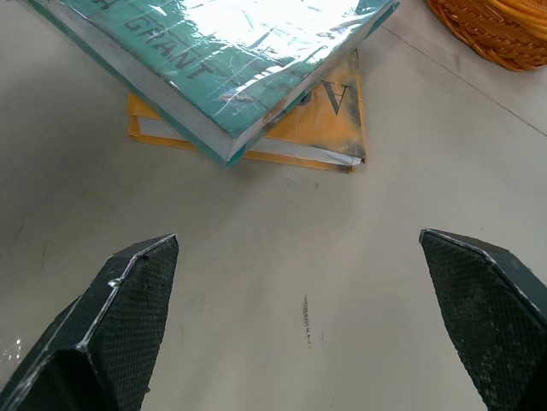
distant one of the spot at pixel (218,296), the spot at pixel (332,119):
The spot at pixel (332,119)
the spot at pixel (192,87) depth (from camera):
6 inches
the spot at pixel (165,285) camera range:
4 inches
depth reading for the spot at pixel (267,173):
8 inches
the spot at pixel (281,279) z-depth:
7 inches
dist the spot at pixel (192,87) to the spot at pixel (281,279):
4 inches
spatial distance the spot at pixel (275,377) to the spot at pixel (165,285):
4 inches
